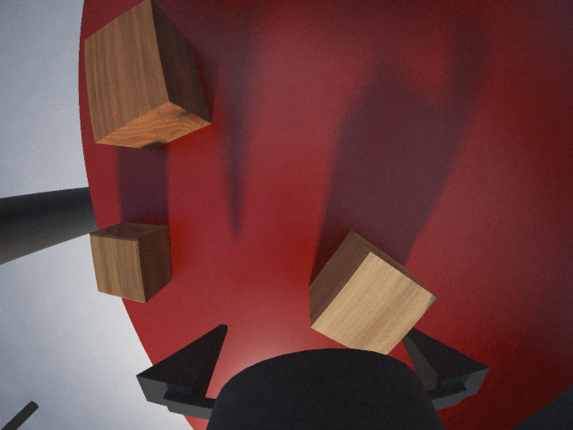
What depth would a depth sensor at the camera report for the block at (142, 81)?
Answer:
About 98 millimetres
the camera and the cube at (366, 297) more than 81 millimetres apart? Yes or no?
Answer:
Yes
Find out if the spot at (426, 218) is farther than 200 millimetres from the camera
Yes or no?
Answer:
No
What distance is there between the cube at (366, 297) and the spot at (426, 218)?
Answer:
About 78 millimetres
How far is the spot at (279, 331) from me, looking through this camera?
Answer:
About 178 millimetres
Please determine how far apart the spot at (279, 331) and the block at (142, 81) are.
Answer:
About 178 millimetres
